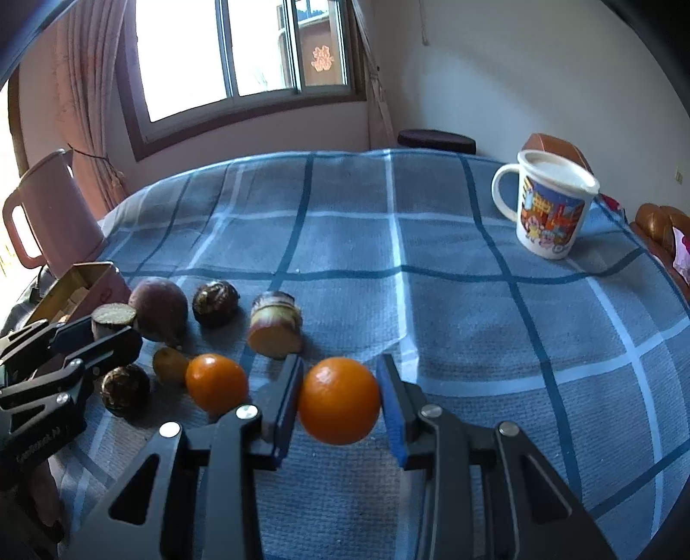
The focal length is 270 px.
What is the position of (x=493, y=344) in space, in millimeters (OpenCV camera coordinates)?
(106, 34, 153)

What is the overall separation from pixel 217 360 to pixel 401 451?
105mm

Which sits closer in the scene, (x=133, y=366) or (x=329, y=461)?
(x=329, y=461)

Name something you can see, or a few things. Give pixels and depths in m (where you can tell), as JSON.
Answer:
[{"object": "small yellowish fruit", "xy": [170, 366], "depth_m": 0.141}, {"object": "pink jug", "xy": [52, 206]}, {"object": "blue checked tablecloth", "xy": [431, 280], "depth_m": 0.200}, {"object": "printed mug", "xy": [550, 206], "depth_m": 0.178}]

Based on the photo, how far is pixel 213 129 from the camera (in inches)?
40.44

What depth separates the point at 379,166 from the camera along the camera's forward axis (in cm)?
30.2

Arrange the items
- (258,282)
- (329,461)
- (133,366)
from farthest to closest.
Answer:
1. (258,282)
2. (133,366)
3. (329,461)

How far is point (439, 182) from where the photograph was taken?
0.935 feet

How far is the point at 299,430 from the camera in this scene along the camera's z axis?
0.416 feet

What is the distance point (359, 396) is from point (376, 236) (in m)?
0.19

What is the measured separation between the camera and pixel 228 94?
1056mm

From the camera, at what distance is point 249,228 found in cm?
28.6

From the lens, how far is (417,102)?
1.84 m

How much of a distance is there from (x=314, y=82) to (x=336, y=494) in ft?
7.21

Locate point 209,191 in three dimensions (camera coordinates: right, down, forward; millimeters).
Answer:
(-188, -153, 336)

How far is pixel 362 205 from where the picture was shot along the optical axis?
296 millimetres

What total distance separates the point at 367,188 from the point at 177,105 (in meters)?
1.30

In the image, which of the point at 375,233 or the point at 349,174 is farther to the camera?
the point at 349,174
